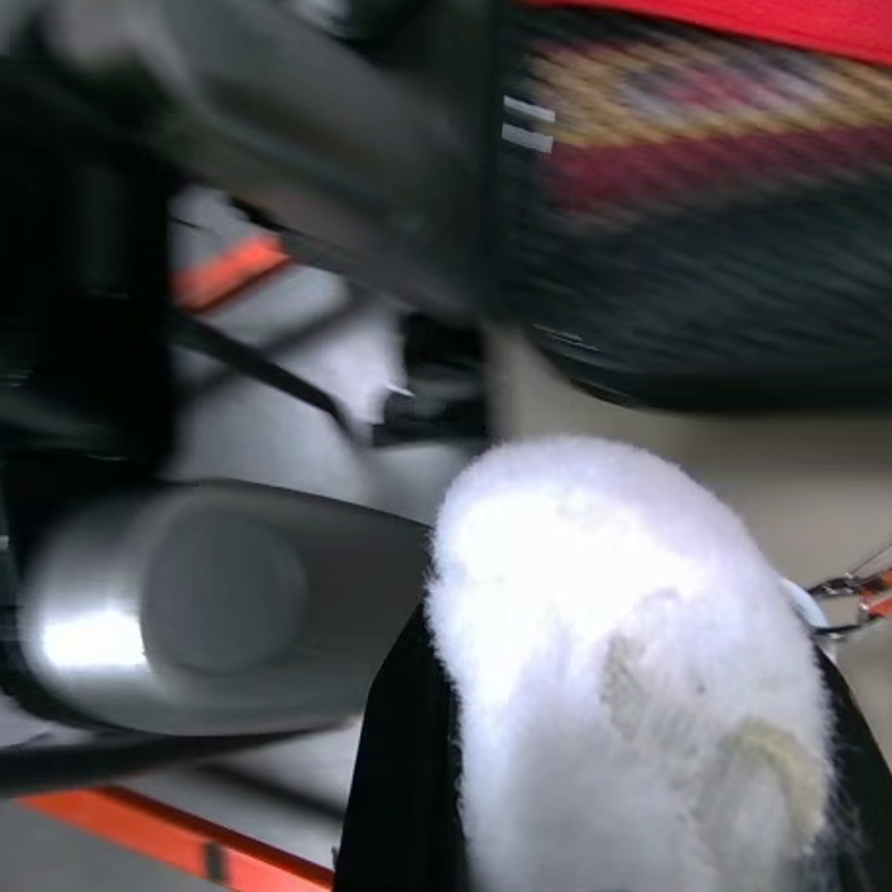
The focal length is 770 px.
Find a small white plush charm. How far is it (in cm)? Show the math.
Location: (622, 641)
Opposite edges: (456, 691), (817, 666)
Apparent size = sqrt((817 - 456)^2 + (691 - 666)^2) = 362 px
True size: about 3.2 cm
Distance from the camera = focal length * true size / apparent size = 770 * 3.2 / 362 = 6.8 cm
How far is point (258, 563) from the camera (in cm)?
27.1
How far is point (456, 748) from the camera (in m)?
0.07
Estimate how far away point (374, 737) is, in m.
0.07
